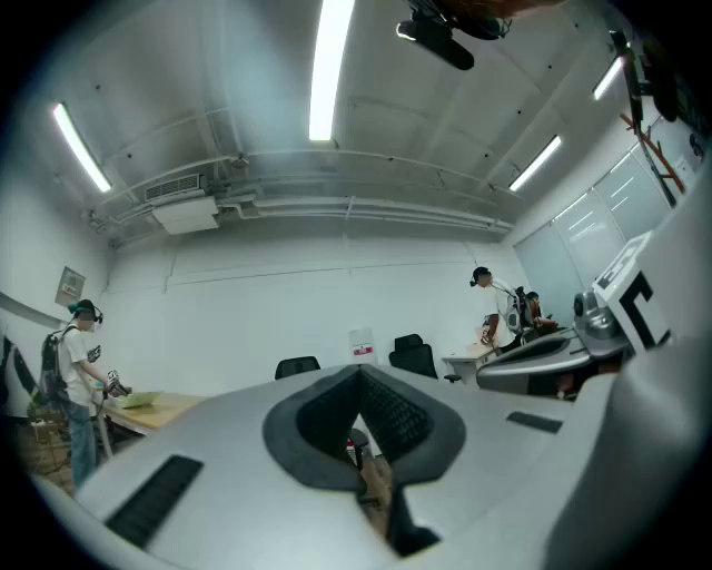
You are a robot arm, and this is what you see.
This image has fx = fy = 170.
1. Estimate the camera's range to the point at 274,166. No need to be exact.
6 feet
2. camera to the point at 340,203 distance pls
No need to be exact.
6 feet
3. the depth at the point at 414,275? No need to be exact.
8 feet
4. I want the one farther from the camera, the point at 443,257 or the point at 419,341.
The point at 443,257
